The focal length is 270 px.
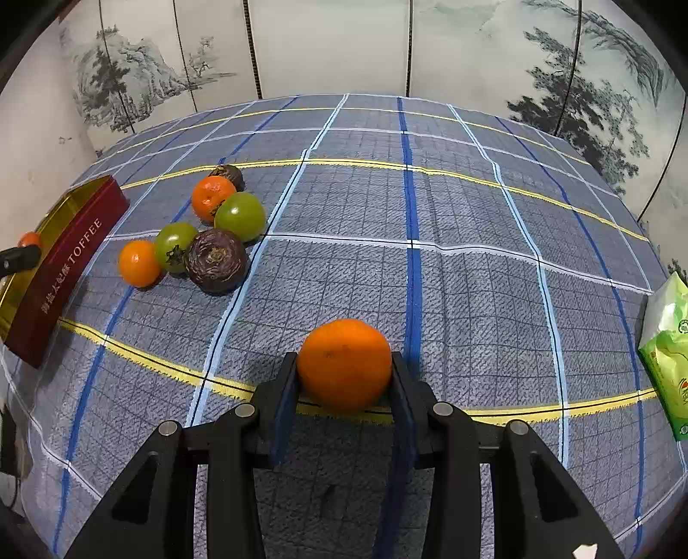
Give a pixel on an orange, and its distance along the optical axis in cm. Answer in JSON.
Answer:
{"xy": [344, 363], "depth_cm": 9.4}

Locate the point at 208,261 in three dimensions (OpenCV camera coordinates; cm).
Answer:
(-7.9, -1.8, 14.1)

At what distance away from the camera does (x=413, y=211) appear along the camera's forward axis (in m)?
0.192

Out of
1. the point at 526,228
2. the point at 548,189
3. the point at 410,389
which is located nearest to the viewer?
the point at 410,389

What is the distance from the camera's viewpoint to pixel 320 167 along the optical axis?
0.236 meters

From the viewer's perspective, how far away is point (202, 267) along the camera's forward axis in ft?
0.457

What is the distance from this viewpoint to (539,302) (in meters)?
0.140

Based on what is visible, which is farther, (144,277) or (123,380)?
(144,277)

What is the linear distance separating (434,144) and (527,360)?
266 mm

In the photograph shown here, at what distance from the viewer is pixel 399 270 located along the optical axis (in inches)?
6.25

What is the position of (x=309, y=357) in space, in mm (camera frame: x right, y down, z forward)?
(-13, 25, 99)

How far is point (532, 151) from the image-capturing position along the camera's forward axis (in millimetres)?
292

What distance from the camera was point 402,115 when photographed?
13.31 inches

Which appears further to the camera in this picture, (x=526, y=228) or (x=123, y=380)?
(x=526, y=228)

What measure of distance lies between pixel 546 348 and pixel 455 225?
110 millimetres

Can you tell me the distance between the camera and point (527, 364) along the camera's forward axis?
0.118 m

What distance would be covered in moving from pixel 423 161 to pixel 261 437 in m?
0.271

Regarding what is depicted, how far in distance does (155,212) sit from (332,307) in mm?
223
